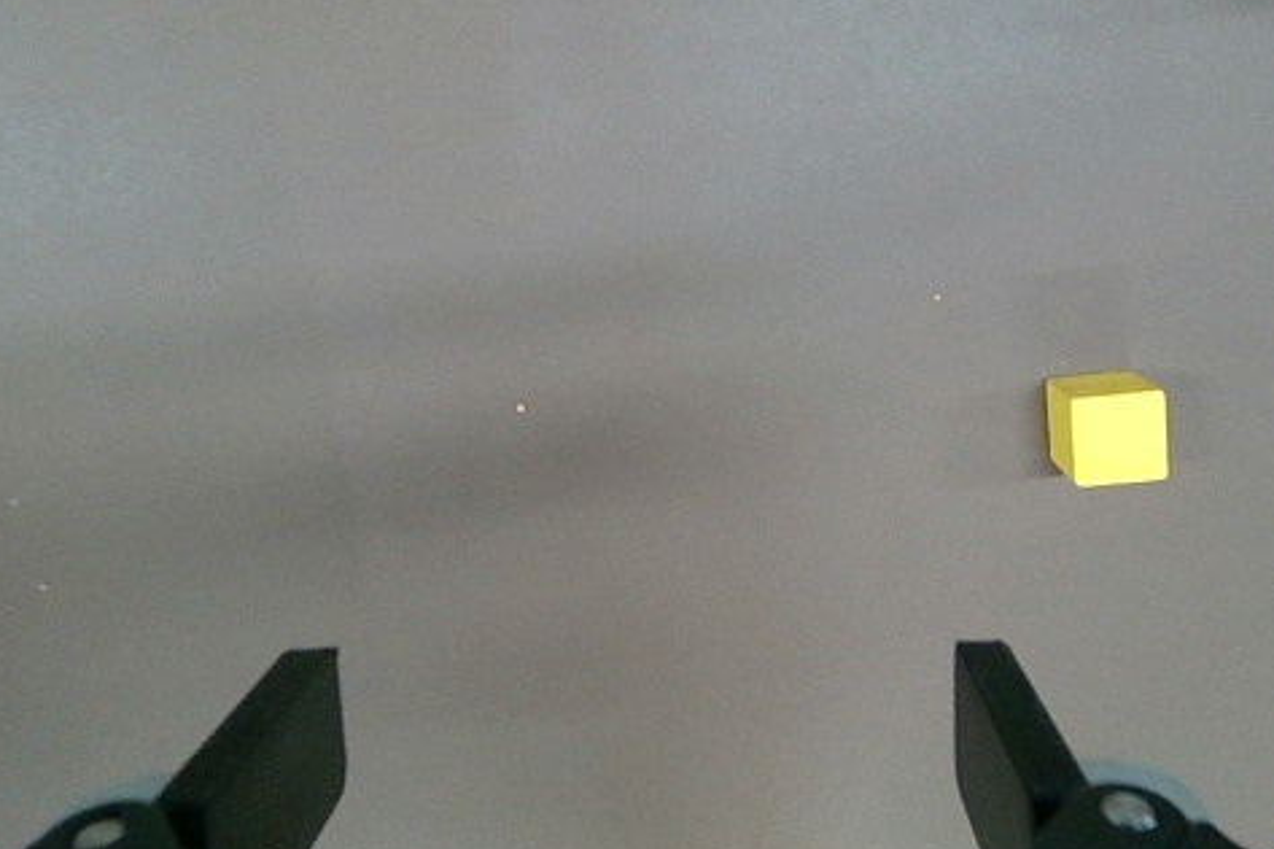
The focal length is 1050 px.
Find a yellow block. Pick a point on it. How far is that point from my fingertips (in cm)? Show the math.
Where the fingertips would meet: pixel (649, 664), depth: about 16.4 cm
Yellow block: pixel (1102, 416), depth: about 54.9 cm
Forward = object depth - fingertip depth = 54.9 - 16.4 = 38.5 cm
Right of the fingertips: about 21.4 cm
Down from the fingertips: about 1.0 cm
Distance = sqrt(forward^2 + right^2 + down^2) = sqrt(38.5^2 + 21.4^2 + 1.0^2) = 44.1 cm
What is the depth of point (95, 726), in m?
0.642
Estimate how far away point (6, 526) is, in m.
0.624
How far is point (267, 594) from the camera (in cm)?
62.6
